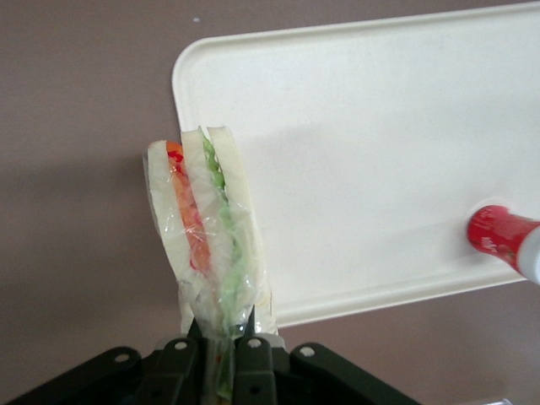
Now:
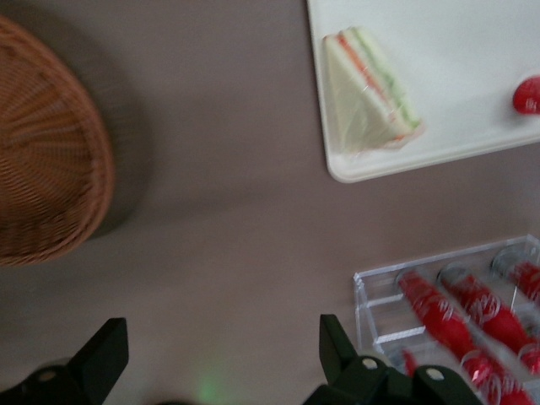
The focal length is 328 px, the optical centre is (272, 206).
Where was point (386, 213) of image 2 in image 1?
hidden
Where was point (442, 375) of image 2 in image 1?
on the gripper
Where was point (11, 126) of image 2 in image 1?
out of view
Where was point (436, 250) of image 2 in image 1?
out of view
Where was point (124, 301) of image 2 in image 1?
out of view
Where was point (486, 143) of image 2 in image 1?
[437, 285]
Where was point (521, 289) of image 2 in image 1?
out of view
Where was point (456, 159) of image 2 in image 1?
[399, 303]
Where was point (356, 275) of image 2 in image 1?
out of view
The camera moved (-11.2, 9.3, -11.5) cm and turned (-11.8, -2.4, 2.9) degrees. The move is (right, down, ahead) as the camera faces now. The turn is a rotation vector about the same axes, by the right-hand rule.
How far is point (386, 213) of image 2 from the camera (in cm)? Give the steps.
Same point in image 1: hidden, so can't triangulate
Depth by eye ≈ 50.2 cm
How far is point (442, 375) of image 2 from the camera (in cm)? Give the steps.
Same point in image 1: it moves with the camera, so can't triangulate
Depth by eye ≈ 9.5 cm
